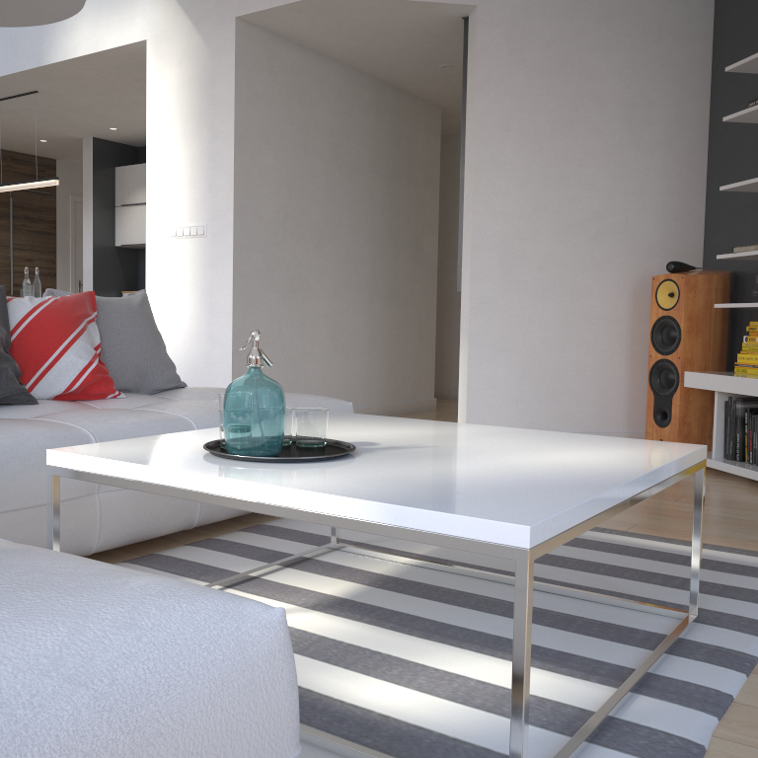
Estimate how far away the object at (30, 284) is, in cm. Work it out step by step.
Opposite edges: (37, 267), (37, 297)
Real span ≈ 23.7 cm
Span in pixels = 297 − 267 = 30 px
Focal length ≈ 880 px
Distance from the camera = focal length × real span / span in pixels = 880 × 23.7 / 30 = 695.2 cm
